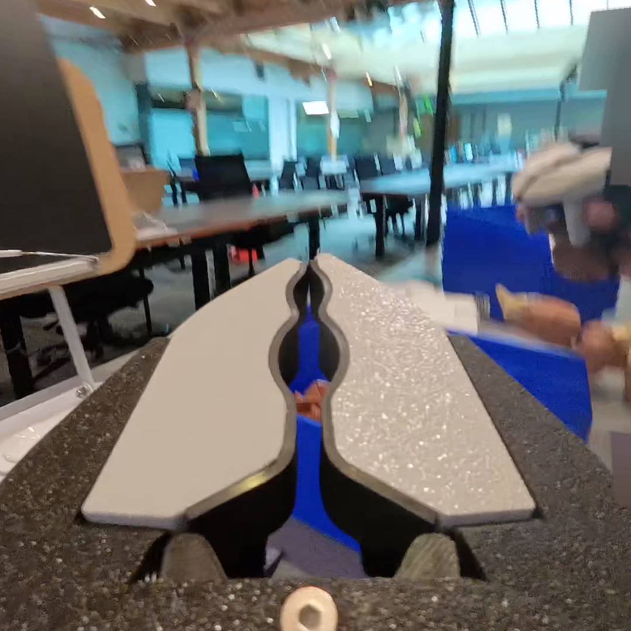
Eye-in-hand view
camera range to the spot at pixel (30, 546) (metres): 0.061
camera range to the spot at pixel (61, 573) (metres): 0.059
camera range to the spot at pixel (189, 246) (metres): 2.245
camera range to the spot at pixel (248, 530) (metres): 0.073
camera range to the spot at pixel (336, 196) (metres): 3.418
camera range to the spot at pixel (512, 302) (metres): 0.560
